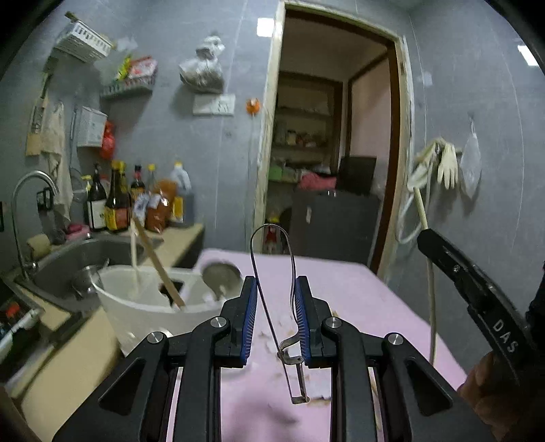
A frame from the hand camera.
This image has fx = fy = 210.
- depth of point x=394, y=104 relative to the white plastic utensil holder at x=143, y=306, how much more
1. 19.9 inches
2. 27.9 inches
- 2. 27.9 inches
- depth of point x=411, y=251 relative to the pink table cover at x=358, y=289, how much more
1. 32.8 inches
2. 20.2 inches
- 2. 20.2 inches
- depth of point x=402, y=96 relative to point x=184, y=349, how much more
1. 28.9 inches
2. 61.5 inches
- 1. 28.9 inches
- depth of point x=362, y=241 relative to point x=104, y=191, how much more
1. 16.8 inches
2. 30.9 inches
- 2. 30.9 inches
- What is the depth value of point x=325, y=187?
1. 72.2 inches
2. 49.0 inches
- 1. 72.2 inches
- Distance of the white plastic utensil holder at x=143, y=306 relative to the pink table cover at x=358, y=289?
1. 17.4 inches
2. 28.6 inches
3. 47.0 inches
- 1. 17.4 inches
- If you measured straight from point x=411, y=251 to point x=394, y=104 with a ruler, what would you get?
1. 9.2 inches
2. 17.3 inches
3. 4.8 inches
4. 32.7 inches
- 4. 32.7 inches
